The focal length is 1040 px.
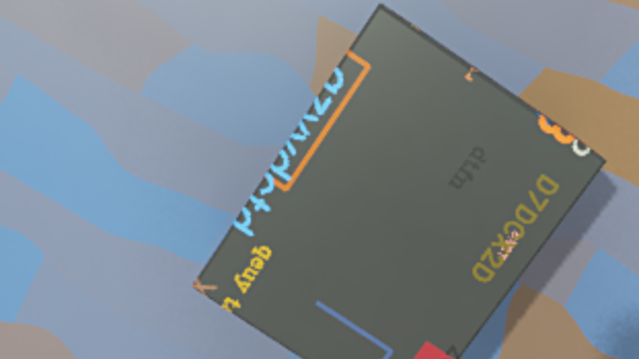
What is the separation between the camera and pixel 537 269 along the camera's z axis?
28.4cm

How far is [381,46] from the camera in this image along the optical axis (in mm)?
228

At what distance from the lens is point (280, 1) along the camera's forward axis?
0.909 feet

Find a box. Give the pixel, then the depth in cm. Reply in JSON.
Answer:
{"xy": [397, 216], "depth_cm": 23.4}

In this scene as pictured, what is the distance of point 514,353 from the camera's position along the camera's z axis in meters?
0.289

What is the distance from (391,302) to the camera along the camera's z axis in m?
0.238

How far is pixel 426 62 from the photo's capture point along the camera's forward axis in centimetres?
22.8

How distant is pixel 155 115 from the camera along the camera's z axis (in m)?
0.284
